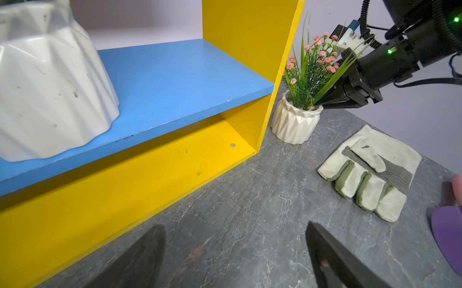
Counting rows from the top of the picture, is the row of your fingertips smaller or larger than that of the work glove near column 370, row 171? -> The row number is larger for the fingertips.
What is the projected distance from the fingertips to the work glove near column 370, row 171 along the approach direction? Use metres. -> Around 0.200 metres forward.
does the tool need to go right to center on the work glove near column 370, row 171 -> yes
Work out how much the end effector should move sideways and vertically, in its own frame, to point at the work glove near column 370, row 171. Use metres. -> Move 0.274 metres right and 0.108 metres down.
